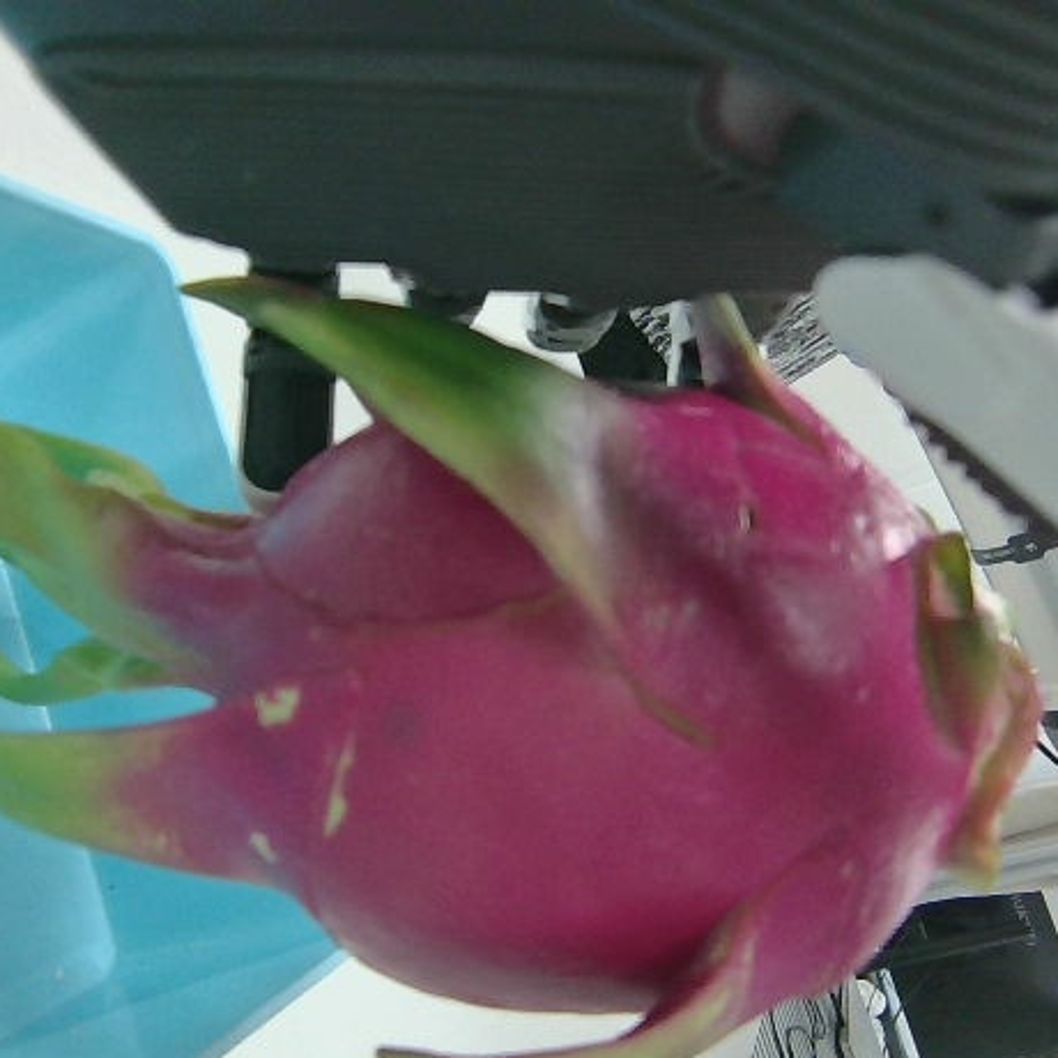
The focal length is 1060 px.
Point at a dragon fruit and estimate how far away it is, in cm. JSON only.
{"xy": [585, 737], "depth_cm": 10.6}
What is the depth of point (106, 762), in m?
0.139
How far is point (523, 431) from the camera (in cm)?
10.8
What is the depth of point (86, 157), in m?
0.530
